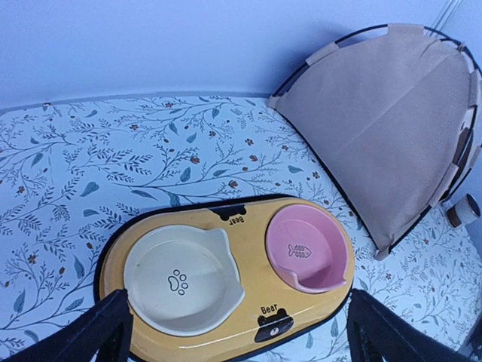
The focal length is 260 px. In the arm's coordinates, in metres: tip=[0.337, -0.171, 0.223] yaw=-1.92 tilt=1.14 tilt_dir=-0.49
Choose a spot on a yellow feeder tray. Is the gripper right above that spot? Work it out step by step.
Yellow feeder tray: at (272, 313)
Where the gripper would land: (190, 332)
Gap right in the image ≈ 0.090 m
Gap up in the image ≈ 0.025 m
Image right, in the arm's axes = (cos(yaw), sin(yaw)) = (cos(-1.92), sin(-1.92)) = (-0.342, -0.940)
Image up, in the arm's axes = (-sin(yaw), cos(yaw)) = (0.940, -0.342)
Move = gap right * image right + gap up * image up = 0.090 * (-0.342, -0.940) + 0.025 * (0.940, -0.342) = (-0.007, -0.093) m
New position = tip + move = (0.337, -0.171) + (-0.007, -0.093) = (0.330, -0.264) m
Length of the move = sqrt((-0.007)^2 + (-0.093)^2) = 0.093 m
Lined up (within 0.02 m)? 0.093 >= 0.02, so no
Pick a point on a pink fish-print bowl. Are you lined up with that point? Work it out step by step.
Pink fish-print bowl: at (306, 250)
Where the gripper would land: (190, 332)
Gap right in the image ≈ 0.159 m
Gap up in the image ≈ 0.119 m
Image right, in the arm's axes = (cos(yaw), sin(yaw)) = (cos(-1.92), sin(-1.92)) = (-0.342, -0.940)
Image up, in the arm's axes = (-sin(yaw), cos(yaw)) = (0.940, -0.342)
Move = gap right * image right + gap up * image up = 0.159 * (-0.342, -0.940) + 0.119 * (0.940, -0.342) = (0.057, -0.190) m
New position = tip + move = (0.337, -0.171) + (0.057, -0.190) = (0.394, -0.361) m
Length of the move = sqrt(0.057^2 + (-0.190)^2) = 0.198 m
Lined up (within 0.02 m)? 0.198 >= 0.02, so no
